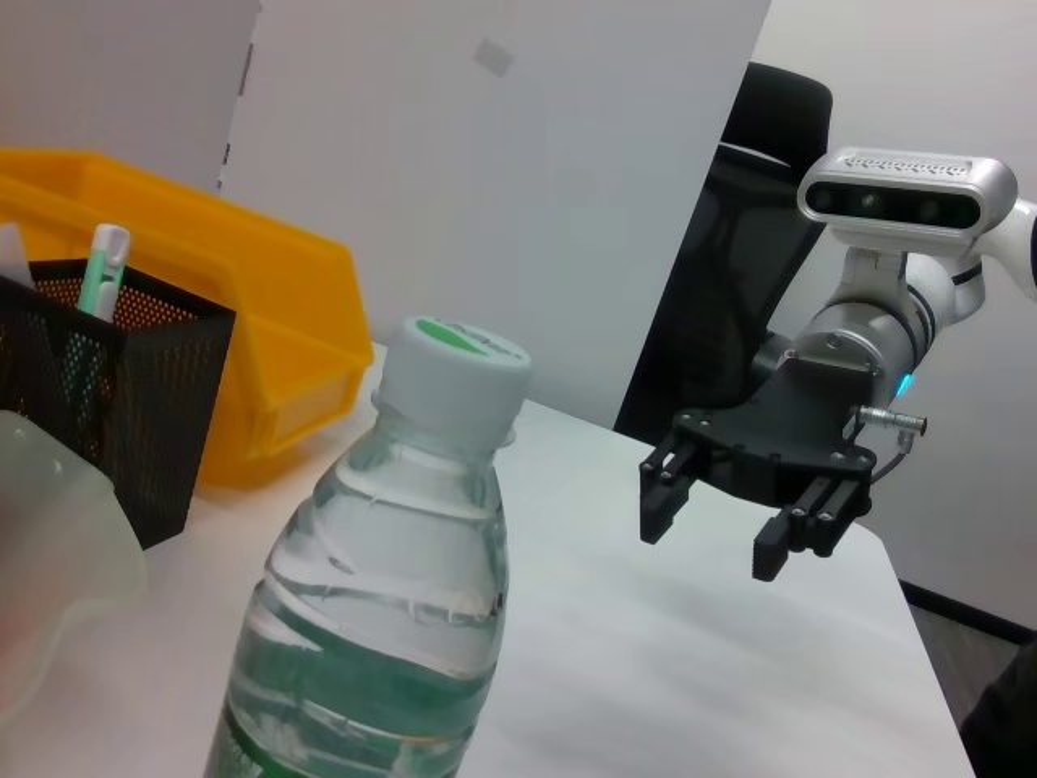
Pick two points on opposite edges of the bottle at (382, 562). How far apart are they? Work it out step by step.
Actual size: about 5.3 cm
Opposite edges: (280, 537), (506, 593)
Apparent size = sqrt((506 - 280)^2 + (593 - 537)^2) = 233 px
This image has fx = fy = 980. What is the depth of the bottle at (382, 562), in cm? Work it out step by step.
Depth = focal length * actual size / apparent size = 980 * 5.3 / 233 = 22.3 cm
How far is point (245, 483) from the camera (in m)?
0.530
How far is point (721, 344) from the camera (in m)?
2.257
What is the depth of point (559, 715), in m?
0.413
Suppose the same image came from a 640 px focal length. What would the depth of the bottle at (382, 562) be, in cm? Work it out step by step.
Depth = focal length * actual size / apparent size = 640 * 5.3 / 233 = 14.6 cm
